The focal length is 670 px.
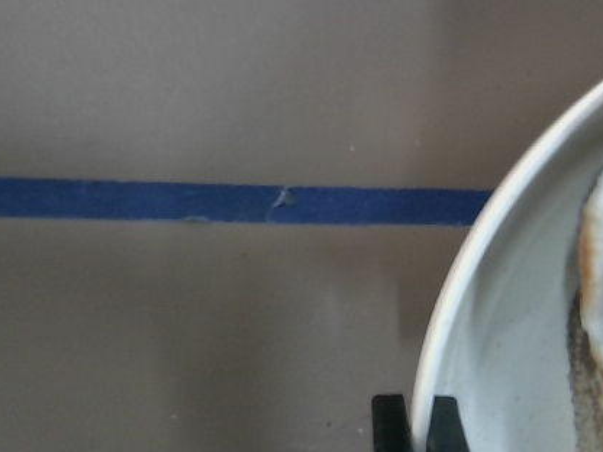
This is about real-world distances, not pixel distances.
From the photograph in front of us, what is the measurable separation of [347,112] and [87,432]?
13.4 cm

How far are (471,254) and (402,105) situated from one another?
0.06m

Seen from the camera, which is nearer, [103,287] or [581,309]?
[581,309]

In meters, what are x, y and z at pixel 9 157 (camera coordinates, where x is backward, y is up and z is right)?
(-0.197, 0.020, -0.082)

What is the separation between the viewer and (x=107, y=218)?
205 mm

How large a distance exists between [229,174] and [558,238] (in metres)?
0.10

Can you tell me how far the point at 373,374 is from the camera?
232 mm

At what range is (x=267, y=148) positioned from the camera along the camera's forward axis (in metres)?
0.20

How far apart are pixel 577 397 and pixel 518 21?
0.373ft

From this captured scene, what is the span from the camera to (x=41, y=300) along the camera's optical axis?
0.21 metres

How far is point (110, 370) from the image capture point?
0.724 ft

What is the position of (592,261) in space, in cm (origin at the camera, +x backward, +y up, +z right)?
(-17.7, -1.0, 7.9)

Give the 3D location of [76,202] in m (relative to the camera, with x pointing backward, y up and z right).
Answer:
(-0.202, 0.007, -0.065)

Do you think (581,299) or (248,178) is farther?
(248,178)

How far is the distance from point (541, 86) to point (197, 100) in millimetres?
106

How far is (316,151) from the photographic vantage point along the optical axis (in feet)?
0.67

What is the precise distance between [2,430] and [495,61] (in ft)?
0.64

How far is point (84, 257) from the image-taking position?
0.21 meters

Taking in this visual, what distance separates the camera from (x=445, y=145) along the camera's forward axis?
0.681 ft

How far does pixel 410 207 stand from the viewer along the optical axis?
21.4 cm
